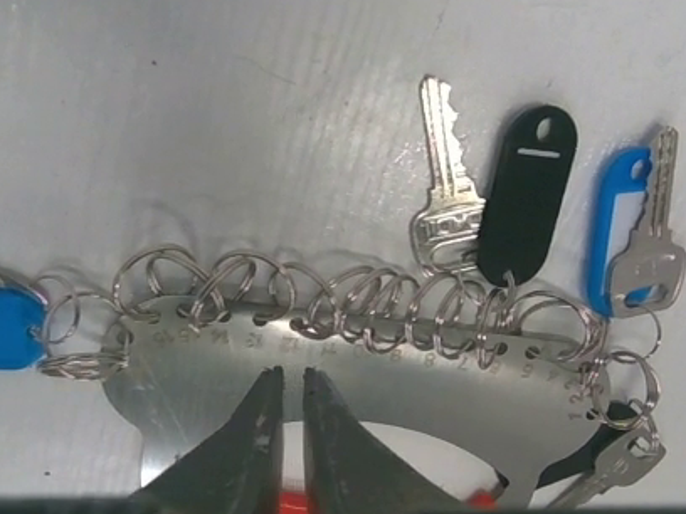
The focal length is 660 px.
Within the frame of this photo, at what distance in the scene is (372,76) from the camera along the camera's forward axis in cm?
16.4

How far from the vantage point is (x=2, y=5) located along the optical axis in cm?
14.4

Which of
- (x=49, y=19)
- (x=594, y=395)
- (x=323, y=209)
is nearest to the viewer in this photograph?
(x=49, y=19)

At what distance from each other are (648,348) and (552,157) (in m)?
0.071

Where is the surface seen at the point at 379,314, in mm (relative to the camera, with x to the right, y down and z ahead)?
(10, 16, 182)

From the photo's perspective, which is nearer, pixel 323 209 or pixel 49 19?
pixel 49 19

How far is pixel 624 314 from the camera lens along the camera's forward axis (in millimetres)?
196

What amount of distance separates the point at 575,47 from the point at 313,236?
3.17 inches

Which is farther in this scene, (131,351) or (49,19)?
(131,351)

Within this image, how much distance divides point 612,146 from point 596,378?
68 mm

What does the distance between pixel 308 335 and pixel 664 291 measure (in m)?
0.106

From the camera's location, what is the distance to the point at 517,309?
190 mm

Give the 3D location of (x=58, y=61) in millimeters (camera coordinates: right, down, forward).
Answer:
(-65, -45, 149)

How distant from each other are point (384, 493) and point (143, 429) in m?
0.120

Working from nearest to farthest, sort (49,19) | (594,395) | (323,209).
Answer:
(49,19)
(323,209)
(594,395)

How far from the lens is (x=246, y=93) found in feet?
0.523

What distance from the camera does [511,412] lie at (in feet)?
0.641

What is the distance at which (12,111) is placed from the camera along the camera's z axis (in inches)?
5.91

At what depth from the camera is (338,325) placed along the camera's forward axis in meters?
0.179

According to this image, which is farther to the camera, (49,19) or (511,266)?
(511,266)

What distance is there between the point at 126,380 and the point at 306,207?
0.223ft

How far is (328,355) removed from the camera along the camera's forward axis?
0.180 metres

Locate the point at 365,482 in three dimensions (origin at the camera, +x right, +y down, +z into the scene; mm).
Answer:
(3, 29, 82)
